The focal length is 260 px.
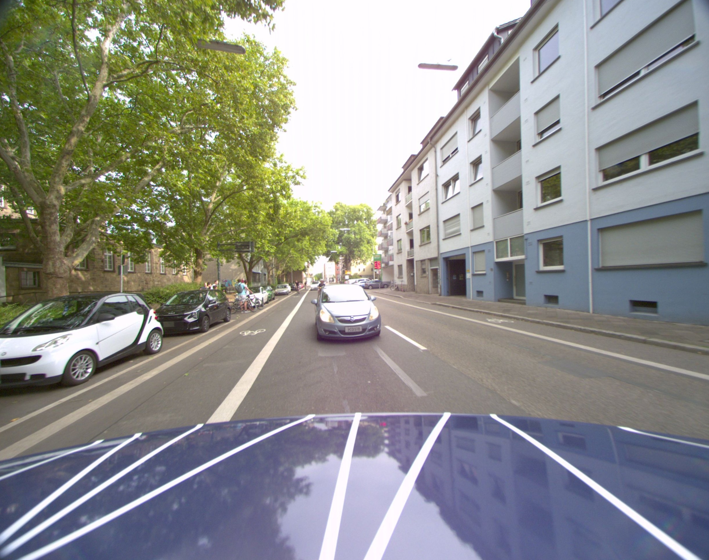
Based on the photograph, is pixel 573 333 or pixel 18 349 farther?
pixel 573 333

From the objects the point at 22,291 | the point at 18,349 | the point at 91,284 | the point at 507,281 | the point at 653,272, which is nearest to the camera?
the point at 18,349

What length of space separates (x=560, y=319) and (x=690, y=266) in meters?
3.38

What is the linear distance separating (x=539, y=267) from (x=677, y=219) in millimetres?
4606

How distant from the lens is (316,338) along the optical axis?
21.9 feet

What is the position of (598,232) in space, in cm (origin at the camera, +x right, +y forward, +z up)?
(839, 889, 162)

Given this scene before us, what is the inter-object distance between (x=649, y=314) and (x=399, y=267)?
23902 millimetres

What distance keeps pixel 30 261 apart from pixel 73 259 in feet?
76.7

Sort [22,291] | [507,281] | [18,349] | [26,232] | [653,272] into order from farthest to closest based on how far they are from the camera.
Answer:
[22,291]
[26,232]
[507,281]
[653,272]
[18,349]

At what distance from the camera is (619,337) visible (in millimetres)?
6565

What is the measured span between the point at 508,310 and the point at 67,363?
45.2ft

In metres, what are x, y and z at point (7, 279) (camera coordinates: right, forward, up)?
(-26.19, 20.43, 0.03)

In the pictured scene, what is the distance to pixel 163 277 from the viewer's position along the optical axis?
41106mm

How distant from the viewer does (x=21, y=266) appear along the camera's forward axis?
21511 millimetres

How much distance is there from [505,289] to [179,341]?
1518 centimetres

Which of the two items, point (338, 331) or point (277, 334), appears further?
point (277, 334)

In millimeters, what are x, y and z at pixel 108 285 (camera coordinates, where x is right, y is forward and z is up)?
(-27810, 30370, -592)

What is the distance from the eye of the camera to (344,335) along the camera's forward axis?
6181mm

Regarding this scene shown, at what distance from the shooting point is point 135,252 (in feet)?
99.5

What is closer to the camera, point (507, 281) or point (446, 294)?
point (507, 281)

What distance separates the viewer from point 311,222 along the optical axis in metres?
33.8

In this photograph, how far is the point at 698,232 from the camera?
6582 mm

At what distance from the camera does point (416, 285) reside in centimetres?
2552
